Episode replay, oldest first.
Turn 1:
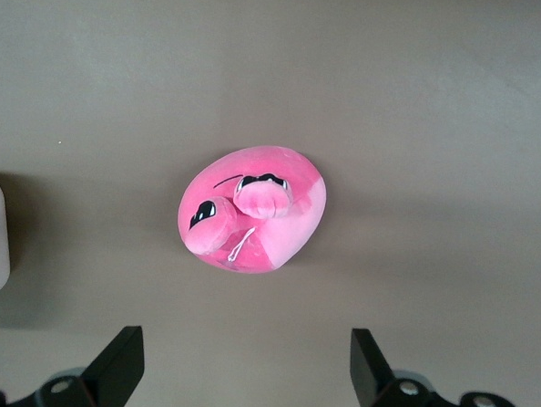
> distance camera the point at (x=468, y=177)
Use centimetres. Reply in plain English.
The picture puts the point at (x=468, y=177) at a depth of 49.9 centimeters.
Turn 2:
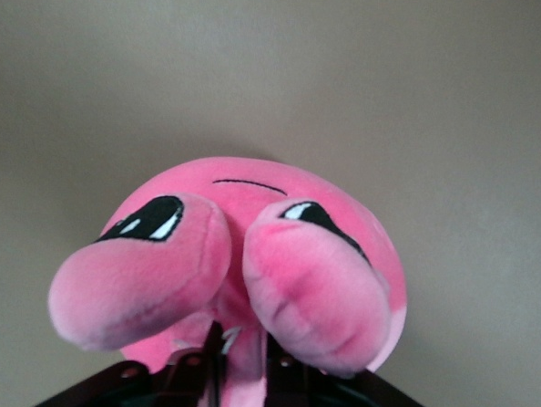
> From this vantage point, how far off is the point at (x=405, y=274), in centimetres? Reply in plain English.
In this image, the depth of the point at (x=405, y=274) is roughly 28.0 centimeters.
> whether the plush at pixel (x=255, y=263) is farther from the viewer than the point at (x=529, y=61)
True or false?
False
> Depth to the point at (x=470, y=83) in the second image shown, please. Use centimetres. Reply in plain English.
The estimated depth of the point at (x=470, y=83) in the second image shown from the camera is 25.9 centimeters.
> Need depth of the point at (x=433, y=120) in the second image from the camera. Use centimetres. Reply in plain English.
The picture puts the point at (x=433, y=120) in the second image at a depth of 26.4 centimeters.
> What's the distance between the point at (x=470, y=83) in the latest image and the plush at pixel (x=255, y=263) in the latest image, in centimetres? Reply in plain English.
The actual distance between the point at (x=470, y=83) in the latest image and the plush at pixel (x=255, y=263) in the latest image is close to 23.2 centimeters.
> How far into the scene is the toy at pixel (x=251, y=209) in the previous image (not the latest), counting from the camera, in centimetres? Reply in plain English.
The range from the camera to the toy at pixel (x=251, y=209) in the previous image (not the latest) is 33.1 centimeters.
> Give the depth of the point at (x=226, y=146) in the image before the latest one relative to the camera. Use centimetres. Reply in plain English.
The camera is separated from the point at (x=226, y=146) in the image before the latest one by 49.7 centimeters.
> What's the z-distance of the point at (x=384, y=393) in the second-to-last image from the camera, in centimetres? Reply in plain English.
The distance from the camera to the point at (x=384, y=393) in the second-to-last image is 10.3 centimeters.
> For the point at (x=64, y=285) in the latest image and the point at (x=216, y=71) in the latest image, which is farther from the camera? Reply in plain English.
When the point at (x=64, y=285) in the latest image and the point at (x=216, y=71) in the latest image are compared by camera distance, the farther is the point at (x=216, y=71) in the latest image.
